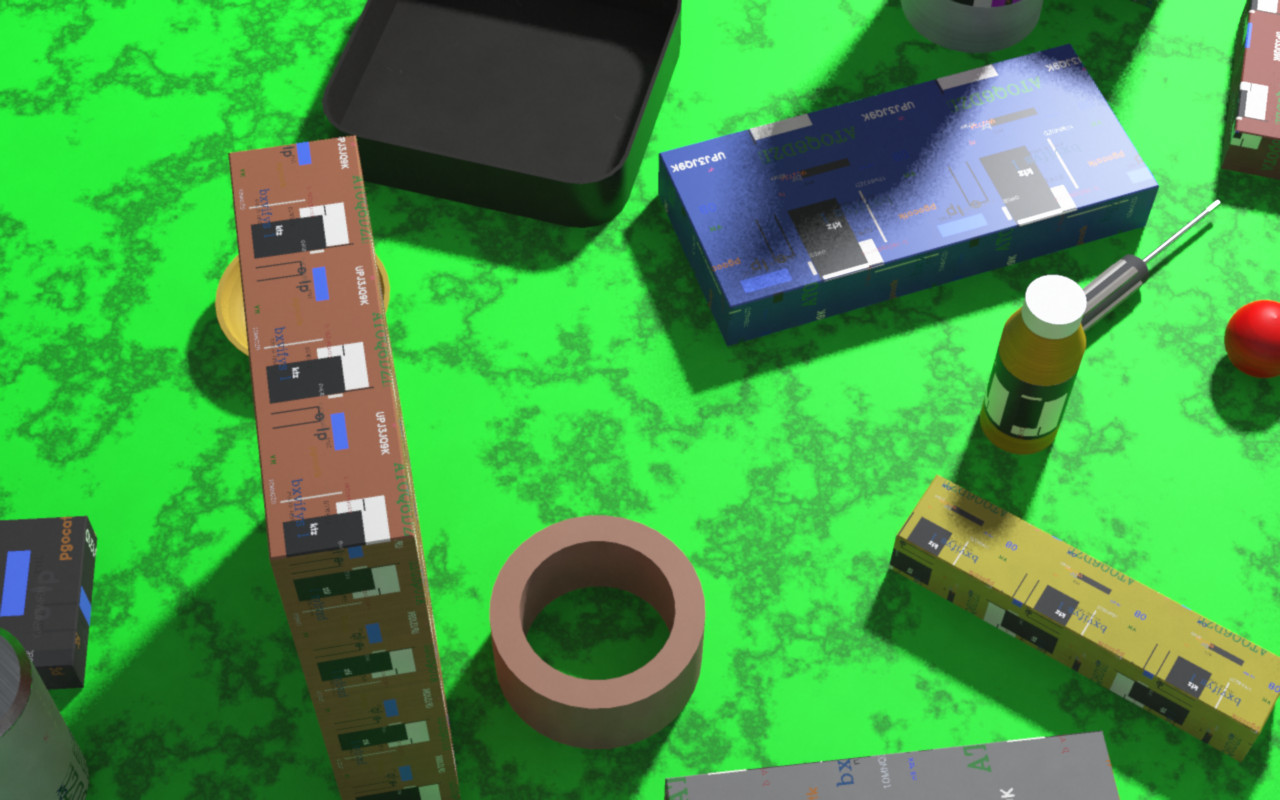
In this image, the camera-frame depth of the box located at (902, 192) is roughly 115.0 cm.
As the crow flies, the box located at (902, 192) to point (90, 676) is 51.0 cm.
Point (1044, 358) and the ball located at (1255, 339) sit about 14.5 cm from each other.
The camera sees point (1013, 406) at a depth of 106.7 cm.
